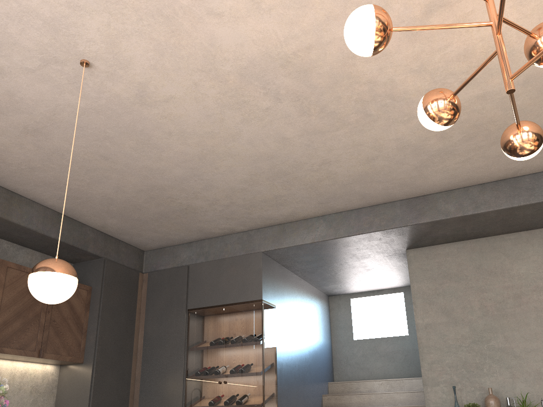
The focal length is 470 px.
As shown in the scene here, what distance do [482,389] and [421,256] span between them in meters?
1.53

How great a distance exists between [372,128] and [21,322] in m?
3.72

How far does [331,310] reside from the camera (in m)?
7.30

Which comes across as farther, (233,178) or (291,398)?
(291,398)

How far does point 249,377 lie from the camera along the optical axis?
4.90 m

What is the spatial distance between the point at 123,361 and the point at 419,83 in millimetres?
4332

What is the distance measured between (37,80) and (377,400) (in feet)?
17.2

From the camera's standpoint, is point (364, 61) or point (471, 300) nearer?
point (364, 61)

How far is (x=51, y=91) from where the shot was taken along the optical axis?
3.29m

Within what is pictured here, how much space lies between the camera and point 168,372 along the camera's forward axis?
531 centimetres

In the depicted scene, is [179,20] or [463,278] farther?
[463,278]

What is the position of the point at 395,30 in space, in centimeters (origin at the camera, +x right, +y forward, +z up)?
(49, 195, 69)

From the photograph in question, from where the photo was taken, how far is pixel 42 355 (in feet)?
15.0

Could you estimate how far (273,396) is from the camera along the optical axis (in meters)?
4.94

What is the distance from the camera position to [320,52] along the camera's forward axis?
3.01 metres

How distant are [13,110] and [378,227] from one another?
3.43 metres

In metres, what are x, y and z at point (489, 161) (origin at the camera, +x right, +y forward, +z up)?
(1.95, 4.26, 0.37)

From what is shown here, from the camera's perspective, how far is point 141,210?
198 inches

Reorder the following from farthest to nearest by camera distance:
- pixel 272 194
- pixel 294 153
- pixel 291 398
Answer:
pixel 291 398, pixel 272 194, pixel 294 153

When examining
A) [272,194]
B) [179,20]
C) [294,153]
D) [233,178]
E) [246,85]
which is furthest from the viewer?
[272,194]

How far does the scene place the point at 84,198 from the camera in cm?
476

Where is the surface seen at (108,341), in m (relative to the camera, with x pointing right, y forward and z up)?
(-1.85, 5.22, -1.56)

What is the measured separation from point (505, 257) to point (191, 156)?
11.3 feet
